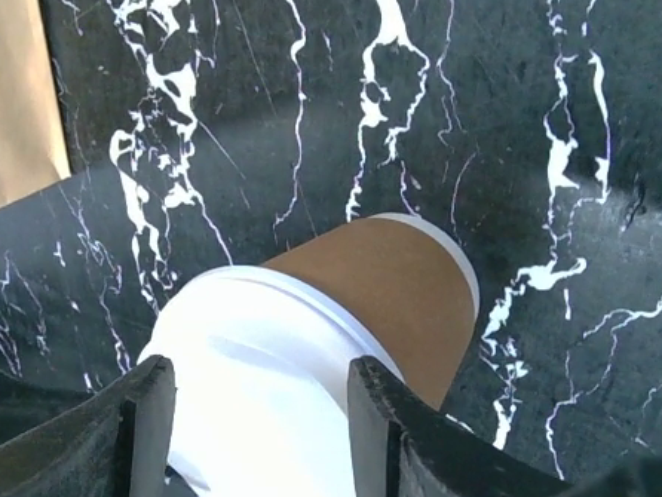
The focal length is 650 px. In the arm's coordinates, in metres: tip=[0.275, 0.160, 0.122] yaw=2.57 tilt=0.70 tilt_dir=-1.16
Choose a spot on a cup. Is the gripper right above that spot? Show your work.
Cup: at (264, 328)
Going straight down, the gripper lands at: (288, 342)
Offset right in the picture ~ -0.007 m
Offset up in the picture ~ 0.003 m
Picture right, in the arm's axes = (cos(yaw), sin(yaw)) = (cos(2.57), sin(2.57)) = (-0.841, 0.541)
Picture up, in the arm's axes = (-sin(yaw), cos(yaw)) = (-0.541, -0.841)
Move = offset right * picture right + offset up * picture up = -0.007 * (-0.841, 0.541) + 0.003 * (-0.541, -0.841) = (0.004, -0.006) m
Target = tip + move = (0.275, 0.160) + (0.004, -0.006) = (0.279, 0.154) m
Length of the move = sqrt(0.004**2 + (-0.006)**2) = 0.007 m
Lined up (within 0.02 m)? 0.007 < 0.02, so yes
